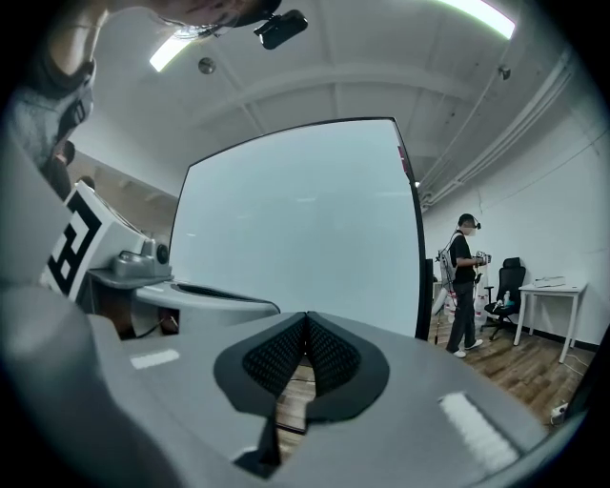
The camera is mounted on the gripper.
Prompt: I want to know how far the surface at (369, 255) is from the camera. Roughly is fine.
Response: around 39 centimetres

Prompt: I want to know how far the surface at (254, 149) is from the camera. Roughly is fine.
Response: around 60 centimetres

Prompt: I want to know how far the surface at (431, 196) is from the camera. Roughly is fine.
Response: around 228 centimetres

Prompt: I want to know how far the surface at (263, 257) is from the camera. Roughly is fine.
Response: around 50 centimetres

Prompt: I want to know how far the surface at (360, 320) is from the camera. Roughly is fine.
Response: around 38 centimetres

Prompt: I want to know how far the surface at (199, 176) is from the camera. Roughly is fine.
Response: around 71 centimetres

